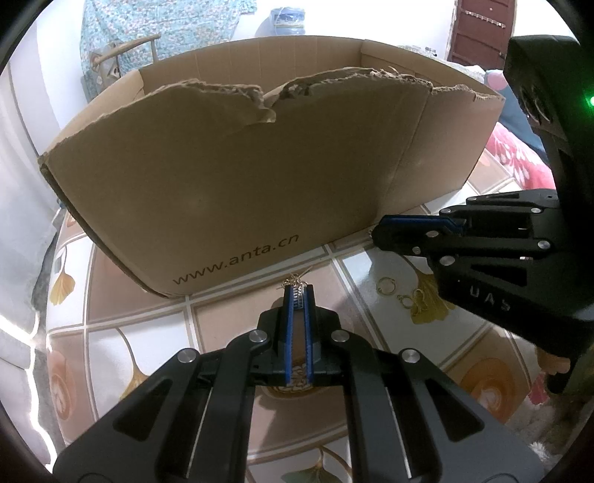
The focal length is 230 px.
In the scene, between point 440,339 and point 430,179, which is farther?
point 430,179

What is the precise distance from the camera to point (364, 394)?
51mm

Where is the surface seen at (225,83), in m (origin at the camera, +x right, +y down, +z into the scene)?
(-0.086, -0.179, 0.212)

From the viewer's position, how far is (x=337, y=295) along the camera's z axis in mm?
131

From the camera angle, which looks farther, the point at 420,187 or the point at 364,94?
the point at 420,187

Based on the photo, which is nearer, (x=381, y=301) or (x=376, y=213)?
(x=381, y=301)

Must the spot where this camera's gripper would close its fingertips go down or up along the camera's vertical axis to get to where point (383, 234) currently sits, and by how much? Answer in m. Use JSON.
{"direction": "up", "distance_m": 0.036}

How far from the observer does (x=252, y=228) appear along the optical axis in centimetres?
10.6

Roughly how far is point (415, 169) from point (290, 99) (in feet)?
0.329

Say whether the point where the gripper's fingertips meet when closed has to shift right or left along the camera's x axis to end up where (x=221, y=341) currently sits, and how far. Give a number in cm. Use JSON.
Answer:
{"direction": "left", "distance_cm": 4.3}

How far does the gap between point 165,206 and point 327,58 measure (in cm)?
28.9

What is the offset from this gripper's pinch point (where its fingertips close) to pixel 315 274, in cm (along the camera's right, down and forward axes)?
(1.0, -1.1, 0.9)

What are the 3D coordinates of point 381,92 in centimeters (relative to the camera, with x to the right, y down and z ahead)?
(3.2, -5.5, 7.1)

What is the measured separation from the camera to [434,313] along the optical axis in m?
0.122

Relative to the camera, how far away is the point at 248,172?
0.079m

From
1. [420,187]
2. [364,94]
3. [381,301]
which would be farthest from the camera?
[420,187]

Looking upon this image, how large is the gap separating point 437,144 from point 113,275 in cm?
24.6

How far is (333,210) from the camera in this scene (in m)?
0.122

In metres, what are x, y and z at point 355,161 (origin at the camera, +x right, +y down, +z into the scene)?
(0.026, -0.034, 0.099)

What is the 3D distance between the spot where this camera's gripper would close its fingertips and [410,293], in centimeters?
7.2

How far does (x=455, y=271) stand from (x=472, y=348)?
0.085 m

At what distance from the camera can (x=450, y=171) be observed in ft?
0.507

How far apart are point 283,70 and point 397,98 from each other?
0.726 ft

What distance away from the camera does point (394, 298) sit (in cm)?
12.9

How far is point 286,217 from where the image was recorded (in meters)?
0.110

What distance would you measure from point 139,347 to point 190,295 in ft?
0.168

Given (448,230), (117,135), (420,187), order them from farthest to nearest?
(420,187) > (448,230) > (117,135)
